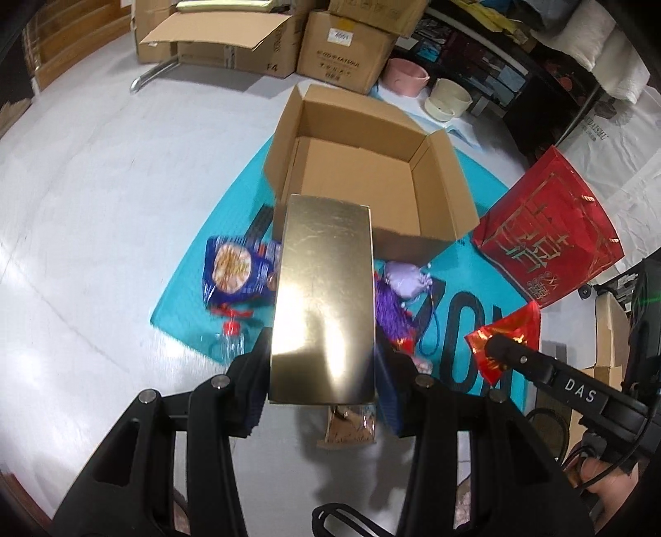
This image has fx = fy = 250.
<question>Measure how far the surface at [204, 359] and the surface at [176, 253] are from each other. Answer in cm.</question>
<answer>14.4 centimetres</answer>
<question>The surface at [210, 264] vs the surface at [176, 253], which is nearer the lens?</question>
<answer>The surface at [210, 264]</answer>
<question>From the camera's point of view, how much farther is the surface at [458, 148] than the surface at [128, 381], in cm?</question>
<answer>35.9 centimetres</answer>
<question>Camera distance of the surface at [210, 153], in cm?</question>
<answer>38.2 centimetres</answer>
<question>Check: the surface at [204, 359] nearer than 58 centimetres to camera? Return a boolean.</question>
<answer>True</answer>
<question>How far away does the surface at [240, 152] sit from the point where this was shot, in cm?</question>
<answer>39.4 centimetres</answer>
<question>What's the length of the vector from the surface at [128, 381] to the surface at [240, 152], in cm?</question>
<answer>39.3 centimetres</answer>
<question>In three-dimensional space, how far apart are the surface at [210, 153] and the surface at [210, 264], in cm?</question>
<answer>24.0 centimetres</answer>
